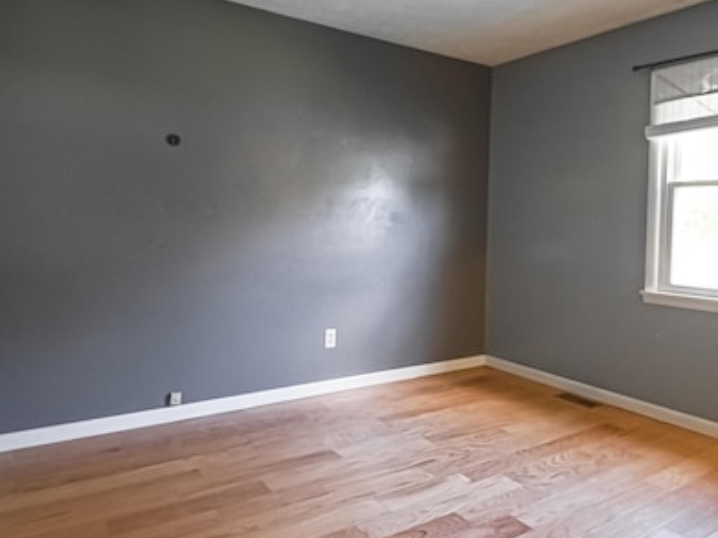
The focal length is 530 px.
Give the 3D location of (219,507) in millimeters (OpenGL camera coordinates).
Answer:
(-563, -958, -2230)

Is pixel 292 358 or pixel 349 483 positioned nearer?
pixel 349 483

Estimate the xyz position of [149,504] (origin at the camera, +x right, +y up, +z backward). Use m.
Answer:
(-0.85, -0.95, -2.25)

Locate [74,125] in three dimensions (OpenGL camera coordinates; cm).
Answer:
(-145, 74, -269)

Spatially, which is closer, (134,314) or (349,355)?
(134,314)

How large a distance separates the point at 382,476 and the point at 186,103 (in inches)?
87.7

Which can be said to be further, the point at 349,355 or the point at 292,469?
the point at 349,355

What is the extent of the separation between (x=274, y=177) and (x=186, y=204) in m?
0.57

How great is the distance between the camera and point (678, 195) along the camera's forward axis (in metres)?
3.14

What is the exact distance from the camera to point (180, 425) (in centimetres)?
304

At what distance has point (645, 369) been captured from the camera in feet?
10.9

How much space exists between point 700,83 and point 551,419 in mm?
2114

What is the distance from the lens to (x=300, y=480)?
8.11 feet

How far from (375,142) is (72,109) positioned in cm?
188

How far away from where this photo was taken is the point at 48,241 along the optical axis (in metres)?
2.68

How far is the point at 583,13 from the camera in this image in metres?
3.13

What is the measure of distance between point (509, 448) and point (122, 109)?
271 centimetres

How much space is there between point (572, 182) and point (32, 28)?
3.34 metres

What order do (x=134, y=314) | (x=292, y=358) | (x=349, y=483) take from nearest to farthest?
(x=349, y=483) < (x=134, y=314) < (x=292, y=358)

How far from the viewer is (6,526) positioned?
207 centimetres

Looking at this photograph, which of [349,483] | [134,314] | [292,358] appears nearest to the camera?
[349,483]

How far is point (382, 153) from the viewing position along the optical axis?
3.74 meters

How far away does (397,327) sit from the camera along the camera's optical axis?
155 inches
